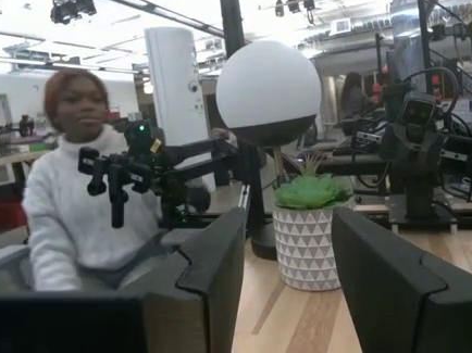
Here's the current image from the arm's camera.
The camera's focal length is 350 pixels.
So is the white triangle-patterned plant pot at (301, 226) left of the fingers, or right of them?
right
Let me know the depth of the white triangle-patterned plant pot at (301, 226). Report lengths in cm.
52 cm
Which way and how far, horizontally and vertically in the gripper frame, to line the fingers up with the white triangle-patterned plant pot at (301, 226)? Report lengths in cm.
right by 5 cm, then down by 22 cm
